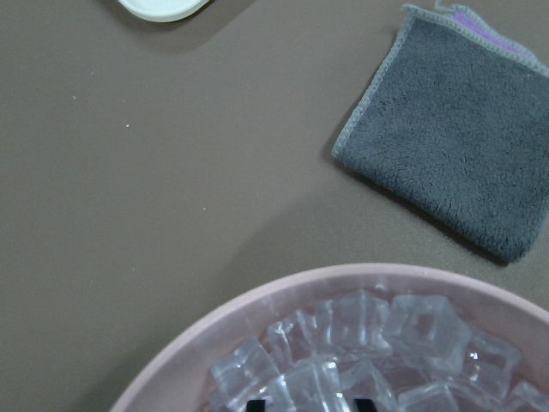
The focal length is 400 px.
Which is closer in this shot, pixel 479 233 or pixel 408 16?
pixel 479 233

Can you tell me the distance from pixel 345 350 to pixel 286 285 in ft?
0.179

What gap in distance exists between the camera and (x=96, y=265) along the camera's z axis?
0.759 ft

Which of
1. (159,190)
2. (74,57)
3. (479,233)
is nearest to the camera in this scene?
(479,233)

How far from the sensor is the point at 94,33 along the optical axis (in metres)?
0.271

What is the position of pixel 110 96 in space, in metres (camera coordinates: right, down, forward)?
(-0.108, -0.071, 0.259)

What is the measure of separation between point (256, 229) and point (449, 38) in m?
0.171

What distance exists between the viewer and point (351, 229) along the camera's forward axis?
0.233m

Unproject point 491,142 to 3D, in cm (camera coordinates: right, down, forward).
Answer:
(12.8, -3.7, 23.4)

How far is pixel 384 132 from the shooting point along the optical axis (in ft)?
0.772

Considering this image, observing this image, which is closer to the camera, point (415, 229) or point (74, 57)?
point (415, 229)

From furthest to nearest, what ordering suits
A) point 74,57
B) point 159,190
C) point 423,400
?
point 74,57 → point 159,190 → point 423,400

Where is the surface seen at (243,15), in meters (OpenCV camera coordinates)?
(-0.022, -0.129, 0.272)

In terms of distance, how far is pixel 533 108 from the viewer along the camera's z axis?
0.784 feet

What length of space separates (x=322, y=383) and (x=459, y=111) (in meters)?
0.176

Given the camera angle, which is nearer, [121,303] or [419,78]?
[121,303]

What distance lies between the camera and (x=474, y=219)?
220 mm

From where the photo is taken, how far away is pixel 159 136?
0.251m

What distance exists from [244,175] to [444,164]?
0.118 m

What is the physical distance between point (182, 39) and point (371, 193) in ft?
0.535

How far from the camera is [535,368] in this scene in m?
0.146

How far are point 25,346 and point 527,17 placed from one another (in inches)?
14.74

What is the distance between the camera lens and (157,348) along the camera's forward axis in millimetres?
219
